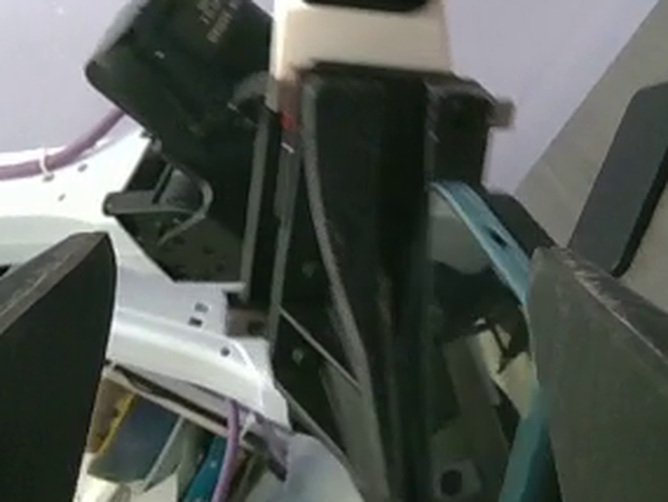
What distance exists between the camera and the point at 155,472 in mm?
963

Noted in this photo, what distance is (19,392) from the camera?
0.107 m

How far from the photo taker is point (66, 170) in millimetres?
465

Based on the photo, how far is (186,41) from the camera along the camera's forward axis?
1.131 ft

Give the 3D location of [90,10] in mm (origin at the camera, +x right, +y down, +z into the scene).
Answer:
(-205, -202, 755)

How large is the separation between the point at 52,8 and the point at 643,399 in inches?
29.32

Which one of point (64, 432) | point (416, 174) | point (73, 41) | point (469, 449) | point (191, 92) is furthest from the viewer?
point (73, 41)

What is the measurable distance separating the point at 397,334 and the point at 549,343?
0.388 feet

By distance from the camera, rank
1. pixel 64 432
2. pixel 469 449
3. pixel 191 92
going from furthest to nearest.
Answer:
pixel 191 92, pixel 469 449, pixel 64 432

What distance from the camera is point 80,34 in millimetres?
763

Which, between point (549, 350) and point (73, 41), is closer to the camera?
point (549, 350)

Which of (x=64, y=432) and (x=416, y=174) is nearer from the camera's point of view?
(x=64, y=432)

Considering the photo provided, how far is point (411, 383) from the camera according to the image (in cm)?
24.7

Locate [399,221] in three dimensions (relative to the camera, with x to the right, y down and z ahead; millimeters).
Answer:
(19, -9, 273)

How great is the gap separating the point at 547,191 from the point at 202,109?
1.416 feet

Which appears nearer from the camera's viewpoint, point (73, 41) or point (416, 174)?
point (416, 174)

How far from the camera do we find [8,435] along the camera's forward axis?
10.4 cm

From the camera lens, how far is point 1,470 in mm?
102

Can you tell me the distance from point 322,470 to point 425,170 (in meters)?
0.611

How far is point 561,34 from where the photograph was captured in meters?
0.777

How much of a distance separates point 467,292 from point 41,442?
15.5 centimetres

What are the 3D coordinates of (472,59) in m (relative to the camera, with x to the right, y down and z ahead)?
(0.120, -0.166, 0.785)

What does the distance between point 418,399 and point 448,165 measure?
0.231 feet
